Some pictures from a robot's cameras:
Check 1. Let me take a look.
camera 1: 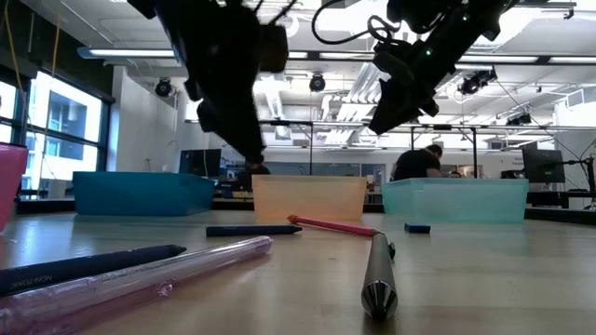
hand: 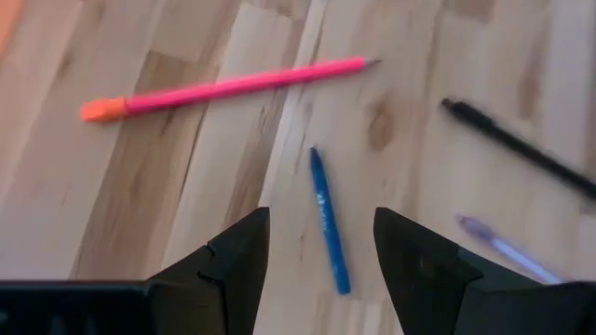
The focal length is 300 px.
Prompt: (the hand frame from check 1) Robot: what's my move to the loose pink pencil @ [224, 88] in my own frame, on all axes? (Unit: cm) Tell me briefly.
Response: The loose pink pencil @ [224, 88] is 5.6 cm to the left, 4.0 cm up and 9.0 cm forward.

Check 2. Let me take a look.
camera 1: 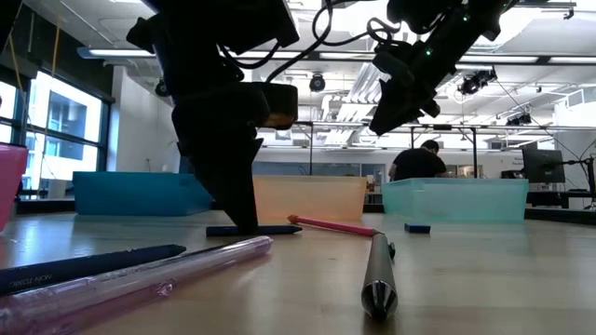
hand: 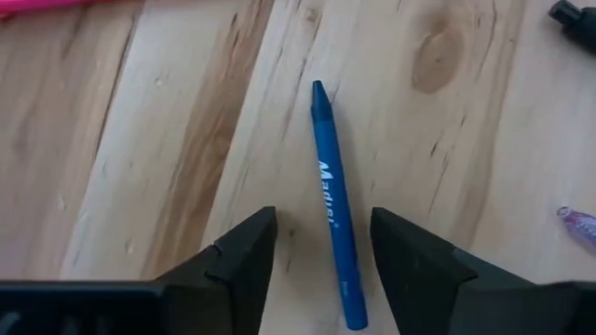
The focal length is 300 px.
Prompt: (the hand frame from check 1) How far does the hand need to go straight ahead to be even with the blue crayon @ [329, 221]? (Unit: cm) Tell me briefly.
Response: Estimated 6.2 cm.

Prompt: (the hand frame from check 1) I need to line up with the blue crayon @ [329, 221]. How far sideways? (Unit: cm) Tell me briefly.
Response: About 0.8 cm to the right, I think.

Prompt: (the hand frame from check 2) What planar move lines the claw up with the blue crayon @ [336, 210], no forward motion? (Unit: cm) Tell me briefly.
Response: Translate 0.2 cm to the right and 0.9 cm up.

